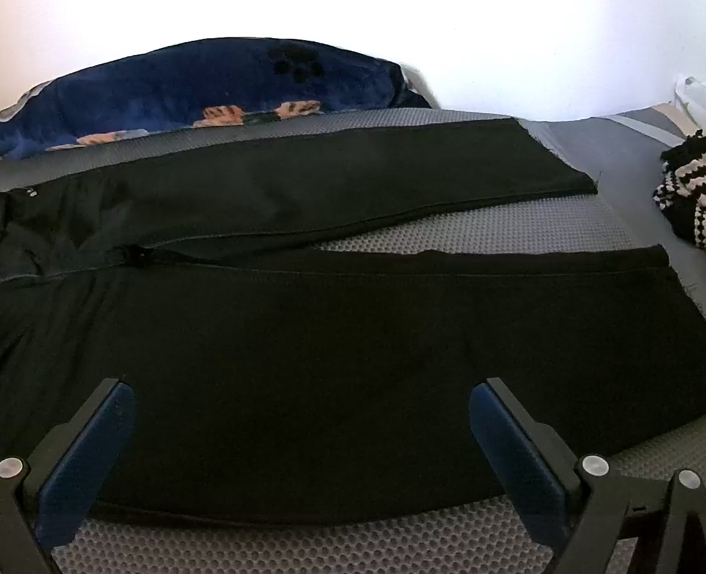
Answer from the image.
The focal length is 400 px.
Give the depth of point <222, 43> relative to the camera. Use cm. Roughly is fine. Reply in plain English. Point <222, 43> lies at roughly 44 cm from the camera.
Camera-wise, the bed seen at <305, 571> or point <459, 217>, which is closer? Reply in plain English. In this photo, of the bed seen at <305, 571> and point <459, 217>, the one closer to the camera is the bed seen at <305, 571>.
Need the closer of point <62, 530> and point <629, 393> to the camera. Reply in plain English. In the depth comparison of point <62, 530> and point <629, 393>, the closer one is point <62, 530>.
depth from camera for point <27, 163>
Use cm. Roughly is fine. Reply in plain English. From the viewpoint of this photo, point <27, 163> is 44 cm away.
